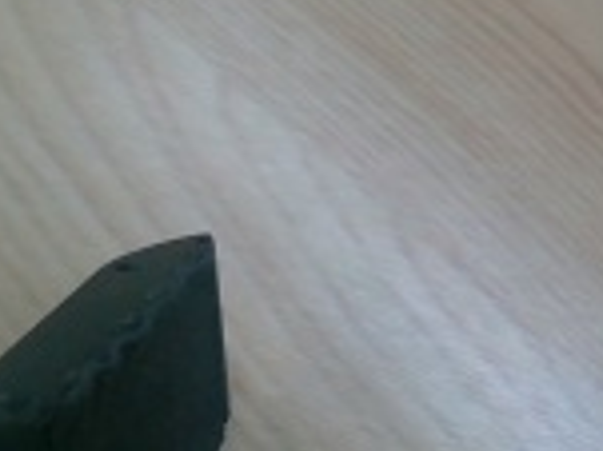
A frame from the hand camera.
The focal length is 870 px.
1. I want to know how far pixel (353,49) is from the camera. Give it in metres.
0.134m.
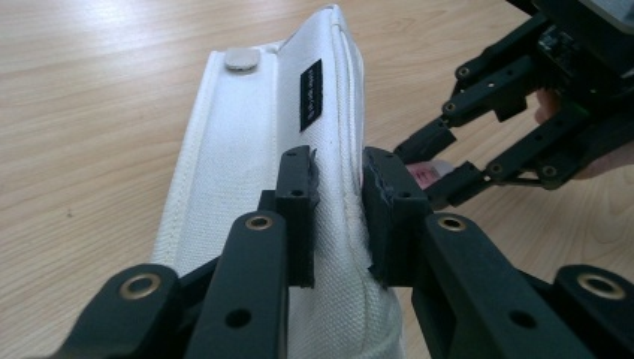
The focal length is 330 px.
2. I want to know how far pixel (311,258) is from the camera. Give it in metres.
0.092m.
